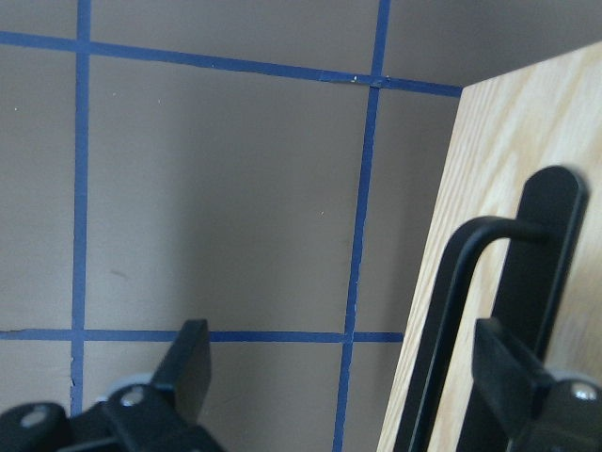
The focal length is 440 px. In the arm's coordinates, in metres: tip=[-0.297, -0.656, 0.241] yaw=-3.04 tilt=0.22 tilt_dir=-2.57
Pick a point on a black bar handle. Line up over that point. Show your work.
Black bar handle: at (451, 311)
Going straight down, the gripper lands at: (275, 240)
Gap right in the picture ~ 0.031 m
Gap up in the picture ~ 0.012 m, after correcting for the viewing angle (in raw pixels, the point is below the landing spot)
Picture right, in the arm's axes = (cos(yaw), sin(yaw)) = (cos(-3.04), sin(-3.04)) = (-0.995, -0.101)
Picture up, in the arm's axes = (-sin(yaw), cos(yaw)) = (0.101, -0.995)
Move = gap right * picture right + gap up * picture up = 0.031 * (-0.995, -0.101) + 0.012 * (0.101, -0.995) = (-0.030, -0.015) m
Target = tip + move = (-0.297, -0.656) + (-0.030, -0.015) = (-0.327, -0.671) m
Distance to move = sqrt((-0.030)**2 + (-0.015)**2) = 0.034 m
Lined up before moving (within 0.02 m)? 0.034 >= 0.02, so no
